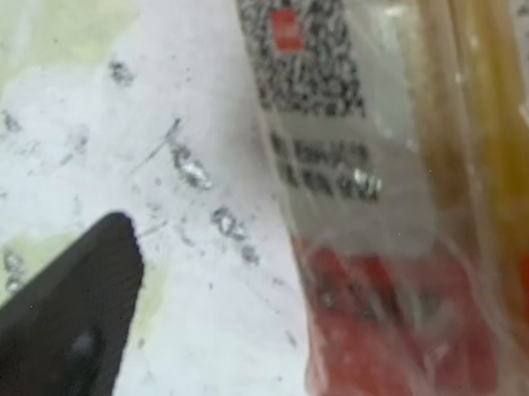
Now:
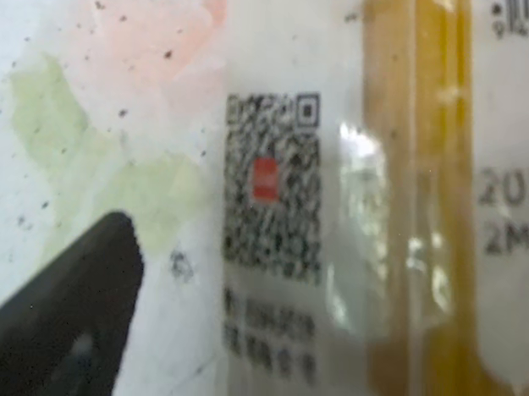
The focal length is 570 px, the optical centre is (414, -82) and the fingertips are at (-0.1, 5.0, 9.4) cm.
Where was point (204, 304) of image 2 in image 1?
[149, 101]
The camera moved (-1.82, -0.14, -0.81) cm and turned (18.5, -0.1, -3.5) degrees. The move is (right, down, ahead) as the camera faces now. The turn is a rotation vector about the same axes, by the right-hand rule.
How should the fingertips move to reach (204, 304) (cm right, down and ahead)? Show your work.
Match in image 1: (149, 101)
Lens distortion: small
With the camera's turn undone = (149, 101) rotated by (-18.5, 0.1, 3.5) degrees = (85, 315)
Disparity in x = 85 − 204 = -119 px
Pixels from centre = 85 − 414 = -329 px
Depth = (focal length × move right − pixels from centre × move ahead) ÷ disparity = (570 × (-1.82) − (-329) × (-0.81)) ÷ (-119) = (-1037.4 − 266.49) ÷ (-119) = -1303.89 ÷ (-119) = 11.0 cm
Right of the camera ≈ -4.0 cm
Down from the camera ≈ 7.0 cm
From the fingertips = (right, down, depth) − fingertips = (-4.0, 7.0, 11.0) − (-0.1, 5.0, 9.4) = (-3.9, 2.0, 1.6) cm
Is that point where the fingertips would close? no
